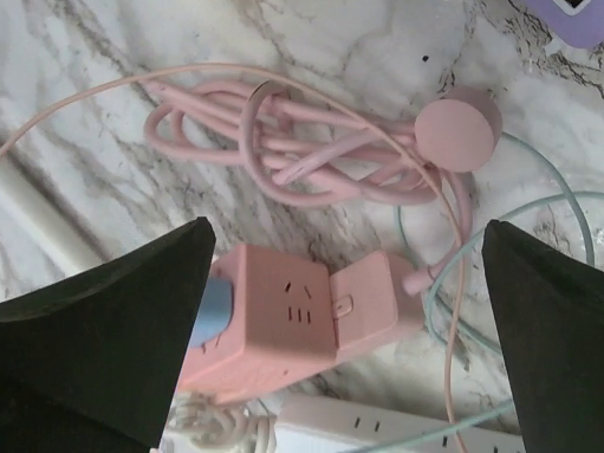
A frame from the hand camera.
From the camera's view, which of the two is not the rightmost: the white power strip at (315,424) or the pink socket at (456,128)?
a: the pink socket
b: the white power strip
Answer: b: the white power strip
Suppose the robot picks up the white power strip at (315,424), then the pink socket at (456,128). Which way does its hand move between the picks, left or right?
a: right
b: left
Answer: a: right
